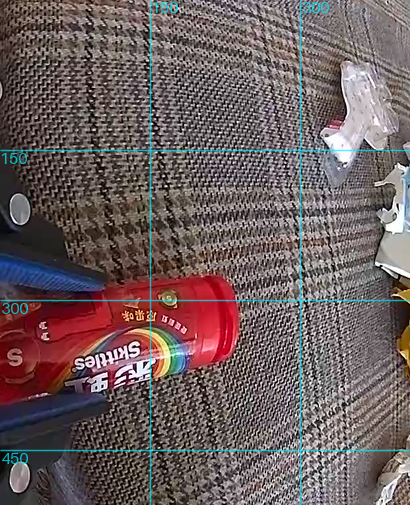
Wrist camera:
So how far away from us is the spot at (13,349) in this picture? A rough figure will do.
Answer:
4 in
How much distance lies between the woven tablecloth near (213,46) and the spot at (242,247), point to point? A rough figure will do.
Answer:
4 in
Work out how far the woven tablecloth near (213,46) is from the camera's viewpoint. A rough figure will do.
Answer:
8 in
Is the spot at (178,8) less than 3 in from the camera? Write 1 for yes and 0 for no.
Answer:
0
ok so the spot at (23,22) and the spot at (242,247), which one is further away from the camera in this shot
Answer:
The spot at (242,247)
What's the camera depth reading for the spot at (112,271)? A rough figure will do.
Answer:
6 in
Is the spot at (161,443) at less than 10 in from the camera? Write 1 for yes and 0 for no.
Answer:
1
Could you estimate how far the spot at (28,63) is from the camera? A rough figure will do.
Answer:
5 in
